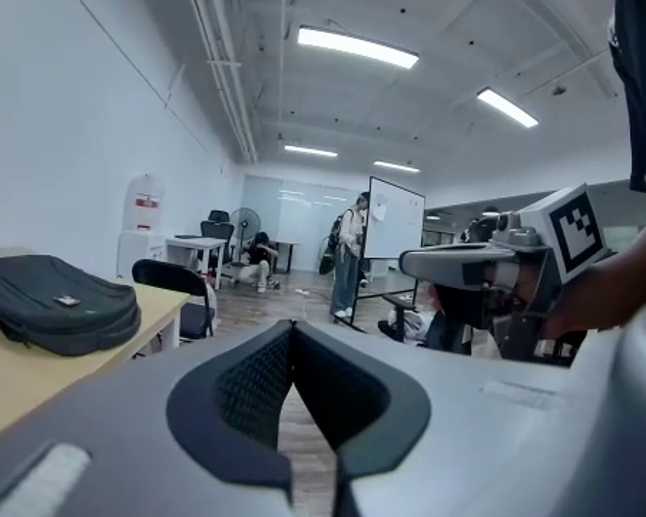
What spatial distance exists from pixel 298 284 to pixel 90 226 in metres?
3.219

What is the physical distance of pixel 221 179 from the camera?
3.612 m

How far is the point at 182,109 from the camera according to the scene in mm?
1689

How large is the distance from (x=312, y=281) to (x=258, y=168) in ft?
8.980

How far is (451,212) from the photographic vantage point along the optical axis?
5.013 m

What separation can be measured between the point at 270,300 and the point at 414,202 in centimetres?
227.9

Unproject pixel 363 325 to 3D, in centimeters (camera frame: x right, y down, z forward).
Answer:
(46.3, 77.3, 250.3)

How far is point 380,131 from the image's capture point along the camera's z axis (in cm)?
431.2

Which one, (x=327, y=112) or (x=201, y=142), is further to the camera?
(x=327, y=112)

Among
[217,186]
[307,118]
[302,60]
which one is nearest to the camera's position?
[302,60]

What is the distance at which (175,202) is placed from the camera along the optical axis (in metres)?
2.076

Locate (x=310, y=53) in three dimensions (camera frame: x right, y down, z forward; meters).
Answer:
(-0.080, -2.807, 2.191)

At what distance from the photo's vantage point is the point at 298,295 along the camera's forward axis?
3.310 meters

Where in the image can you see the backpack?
(55, 304)

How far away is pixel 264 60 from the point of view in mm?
2340

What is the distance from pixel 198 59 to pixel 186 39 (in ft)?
1.225

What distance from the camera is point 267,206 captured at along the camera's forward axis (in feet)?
14.827

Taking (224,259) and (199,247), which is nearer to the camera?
(199,247)
